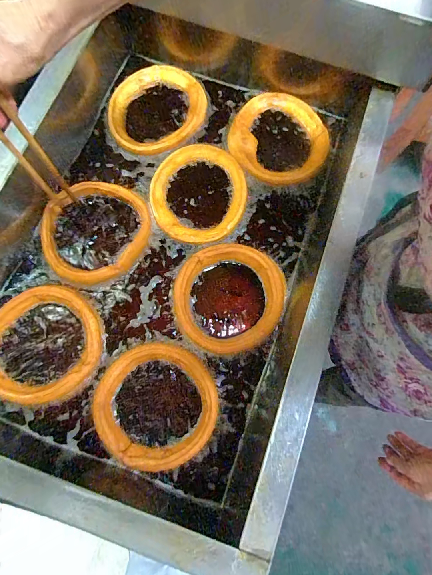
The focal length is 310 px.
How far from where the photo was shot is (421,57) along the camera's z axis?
0.475 m

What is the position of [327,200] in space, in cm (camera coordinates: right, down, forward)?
(21.2, -16.7, 59.7)

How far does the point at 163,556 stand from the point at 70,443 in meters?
0.214

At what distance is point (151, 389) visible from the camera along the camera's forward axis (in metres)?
0.511

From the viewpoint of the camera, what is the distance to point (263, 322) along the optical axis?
53.4 centimetres

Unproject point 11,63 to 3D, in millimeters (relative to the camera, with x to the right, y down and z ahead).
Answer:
(-185, -203, 283)

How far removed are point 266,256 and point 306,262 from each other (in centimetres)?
7.4

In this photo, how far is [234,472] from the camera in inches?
18.90

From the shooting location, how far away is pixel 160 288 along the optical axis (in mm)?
547

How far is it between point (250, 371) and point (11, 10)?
513mm

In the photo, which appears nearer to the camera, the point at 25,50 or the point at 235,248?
the point at 25,50

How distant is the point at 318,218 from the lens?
591mm

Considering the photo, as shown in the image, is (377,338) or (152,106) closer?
(377,338)

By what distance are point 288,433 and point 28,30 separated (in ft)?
1.666

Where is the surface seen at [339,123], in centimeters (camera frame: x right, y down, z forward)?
(24.8, -33.0, 62.8)

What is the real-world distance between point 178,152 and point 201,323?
32.7 centimetres

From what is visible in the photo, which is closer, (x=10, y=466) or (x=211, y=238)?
(x=10, y=466)

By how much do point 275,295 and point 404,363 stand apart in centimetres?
21.4

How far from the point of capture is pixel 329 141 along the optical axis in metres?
0.620

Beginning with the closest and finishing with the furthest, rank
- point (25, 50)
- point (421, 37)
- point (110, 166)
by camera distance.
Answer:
point (25, 50), point (421, 37), point (110, 166)

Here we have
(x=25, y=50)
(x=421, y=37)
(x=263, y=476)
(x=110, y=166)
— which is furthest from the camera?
(x=110, y=166)

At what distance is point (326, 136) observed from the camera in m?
0.617

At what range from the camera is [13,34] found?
0.275 m
